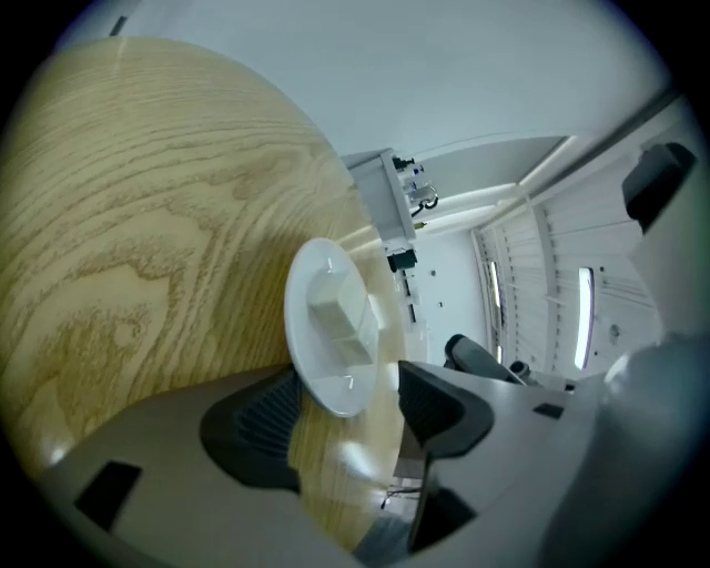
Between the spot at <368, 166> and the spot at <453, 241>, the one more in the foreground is the spot at <368, 166>.
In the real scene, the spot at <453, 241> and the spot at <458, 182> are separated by 355 cm, point to point.
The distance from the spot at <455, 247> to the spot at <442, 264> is 62 cm.
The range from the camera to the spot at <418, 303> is 507 cm.
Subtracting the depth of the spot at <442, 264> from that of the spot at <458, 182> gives -329 cm.
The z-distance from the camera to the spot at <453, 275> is 453 cm.
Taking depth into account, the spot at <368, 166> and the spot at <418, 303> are 485 cm apart.
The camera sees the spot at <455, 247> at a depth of 435 cm.
